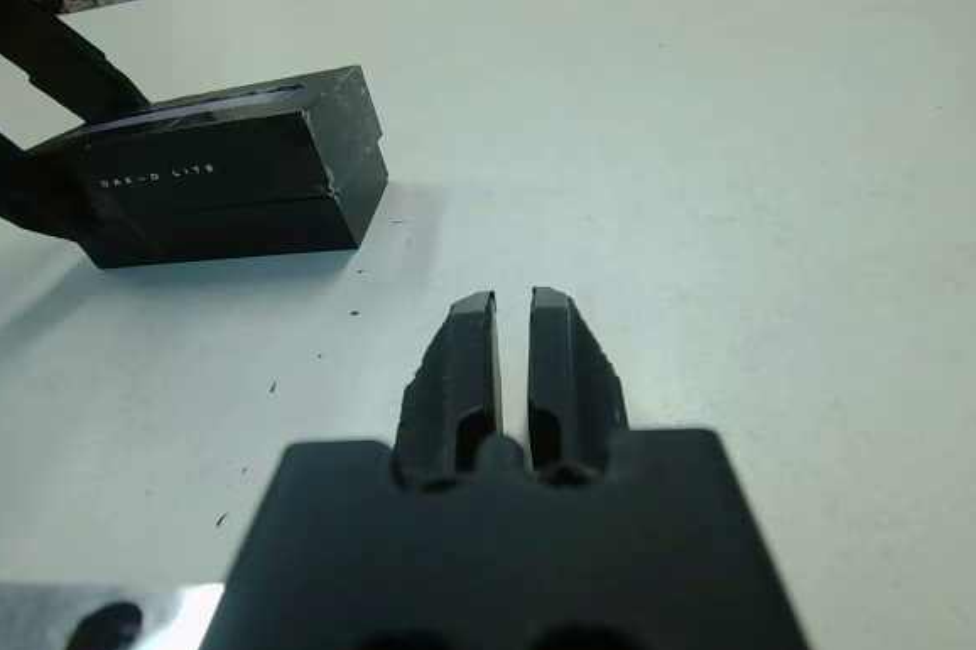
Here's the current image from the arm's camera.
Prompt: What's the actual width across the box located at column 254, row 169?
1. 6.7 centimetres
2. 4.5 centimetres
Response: 1

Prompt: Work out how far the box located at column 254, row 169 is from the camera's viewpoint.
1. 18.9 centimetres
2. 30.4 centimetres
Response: 1

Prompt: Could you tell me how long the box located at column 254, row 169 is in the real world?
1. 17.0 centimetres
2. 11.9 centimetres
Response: 2

